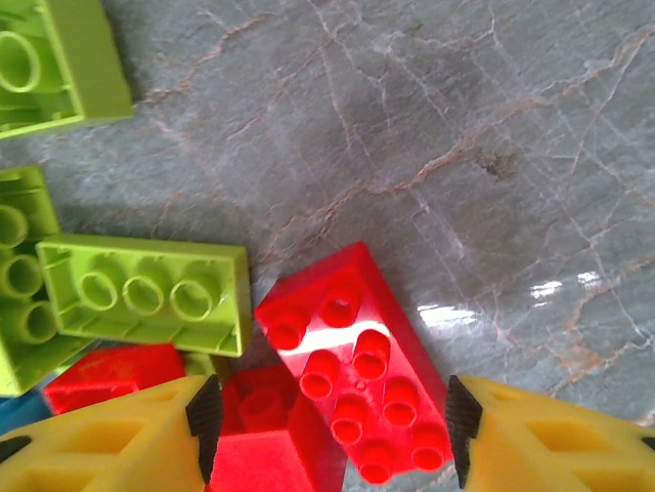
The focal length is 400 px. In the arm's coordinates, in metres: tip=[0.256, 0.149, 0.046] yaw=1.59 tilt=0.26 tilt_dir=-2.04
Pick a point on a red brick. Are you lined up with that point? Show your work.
Red brick: pixel (359, 369)
Spot straight below the gripper: (342, 365)
Gap right in the image ~ 0.005 m
Gap up in the image ~ 0.000 m
Image right, in the arm's axes = (cos(yaw), sin(yaw)) = (cos(1.59), sin(1.59)) = (-0.019, 1.000)
Image up, in the arm's axes = (-sin(yaw), cos(yaw)) = (-1.000, -0.019)
Move = gap right * image right + gap up * image up = 0.005 * (-0.019, 1.000) + 0.000 * (-1.000, -0.019) = (0.000, 0.005) m
Goal = tip + move = (0.256, 0.149) + (0.000, 0.005) = (0.256, 0.154) m
Distance to move = sqrt(0.000**2 + 0.005**2) = 0.005 m
Lined up (within 0.02 m)? 0.005 < 0.02, so yes
